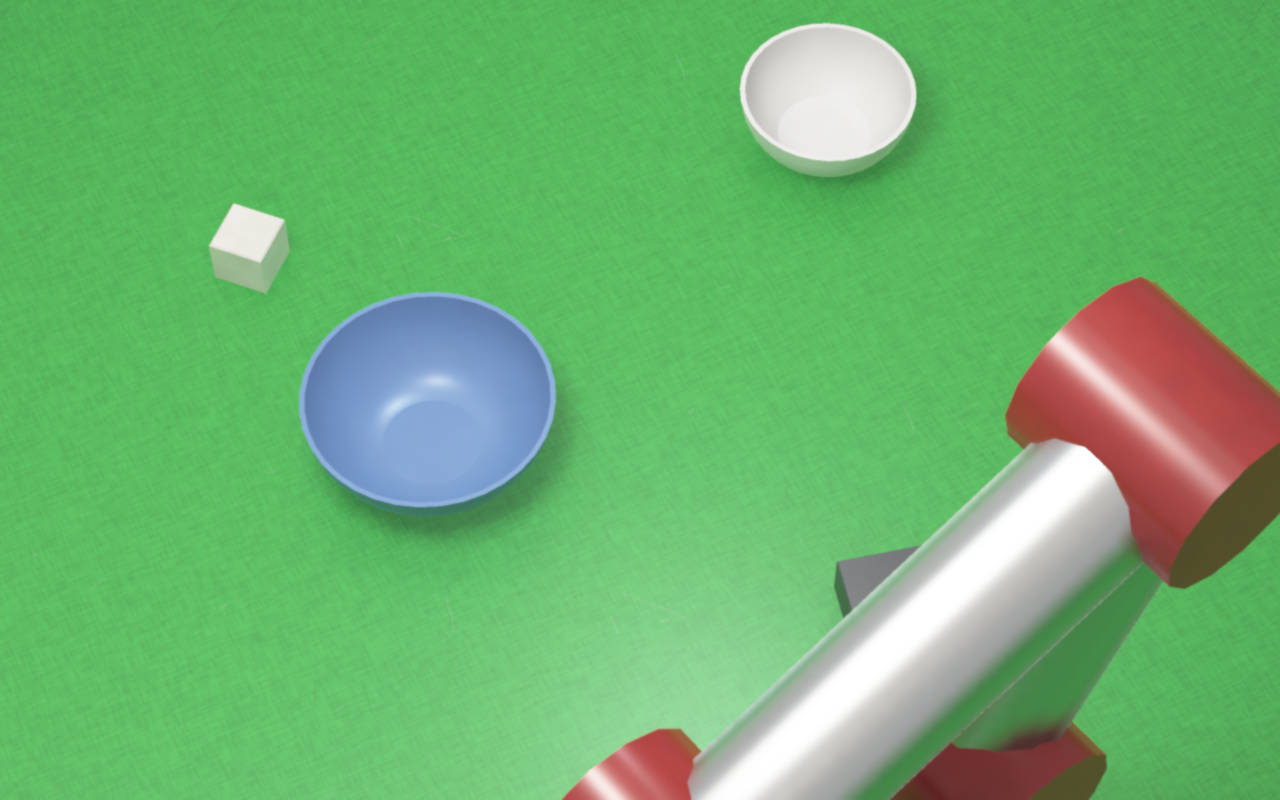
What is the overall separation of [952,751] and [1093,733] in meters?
0.290

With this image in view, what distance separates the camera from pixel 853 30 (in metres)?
1.879

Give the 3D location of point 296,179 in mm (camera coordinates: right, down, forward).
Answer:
(-220, -141, 1872)

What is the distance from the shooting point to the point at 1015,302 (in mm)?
1821

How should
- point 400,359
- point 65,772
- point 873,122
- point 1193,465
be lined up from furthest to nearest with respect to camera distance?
point 873,122
point 400,359
point 65,772
point 1193,465

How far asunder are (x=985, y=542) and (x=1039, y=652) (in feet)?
0.186

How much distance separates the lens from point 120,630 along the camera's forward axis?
169.3cm

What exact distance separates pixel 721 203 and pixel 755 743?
634mm

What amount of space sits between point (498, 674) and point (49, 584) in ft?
0.886

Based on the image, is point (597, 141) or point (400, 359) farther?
point (597, 141)

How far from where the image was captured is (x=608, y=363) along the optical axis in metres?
1.795

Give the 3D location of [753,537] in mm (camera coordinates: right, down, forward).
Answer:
(67, 81, 1728)

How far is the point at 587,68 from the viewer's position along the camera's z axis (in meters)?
1.922

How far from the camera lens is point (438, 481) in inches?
68.65

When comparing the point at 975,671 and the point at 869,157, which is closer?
the point at 975,671

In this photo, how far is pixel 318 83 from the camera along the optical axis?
191.4 cm

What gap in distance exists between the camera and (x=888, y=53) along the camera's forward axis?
187.3 cm

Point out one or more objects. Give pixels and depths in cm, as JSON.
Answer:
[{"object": "bowl", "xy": [427, 403], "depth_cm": 177.4}]
